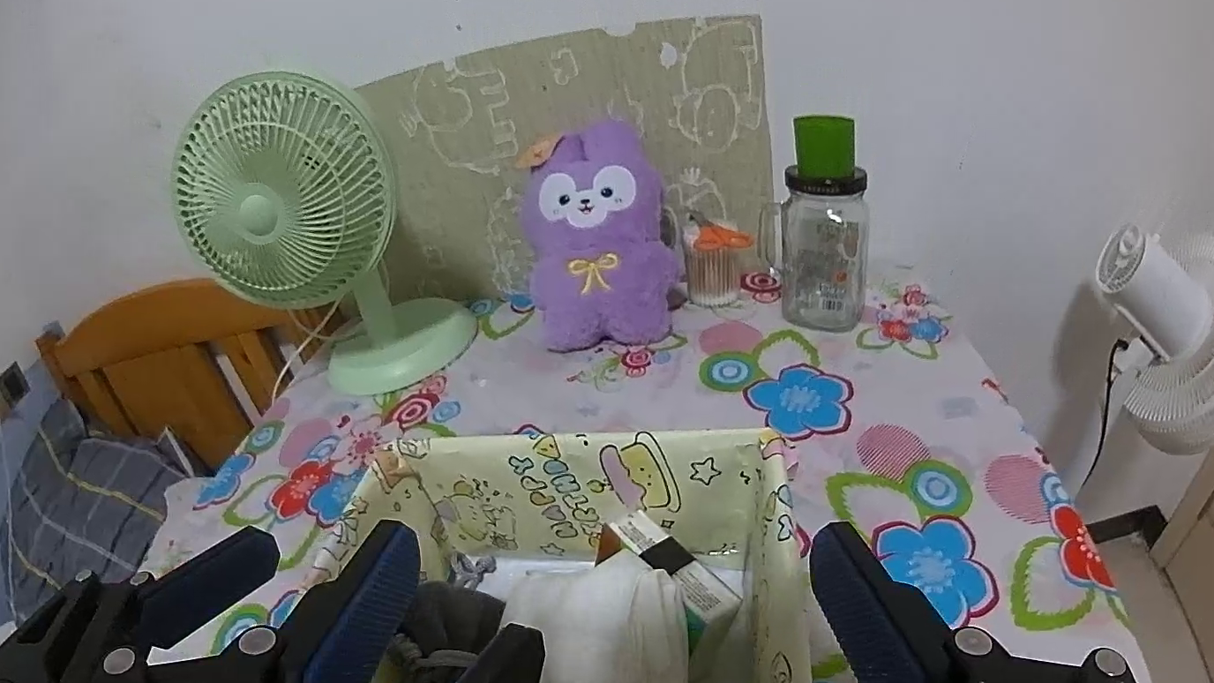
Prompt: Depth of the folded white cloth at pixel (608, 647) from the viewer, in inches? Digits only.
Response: 7.3

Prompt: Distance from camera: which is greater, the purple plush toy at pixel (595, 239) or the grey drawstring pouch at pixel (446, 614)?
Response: purple plush toy

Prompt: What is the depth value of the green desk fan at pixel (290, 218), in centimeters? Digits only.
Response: 35.2

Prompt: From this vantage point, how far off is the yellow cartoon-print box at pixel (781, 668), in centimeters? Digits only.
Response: 14.7

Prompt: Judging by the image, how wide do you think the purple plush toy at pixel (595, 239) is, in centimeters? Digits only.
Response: 11.9

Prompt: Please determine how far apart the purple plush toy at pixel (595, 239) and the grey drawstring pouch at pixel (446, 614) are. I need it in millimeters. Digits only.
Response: 333

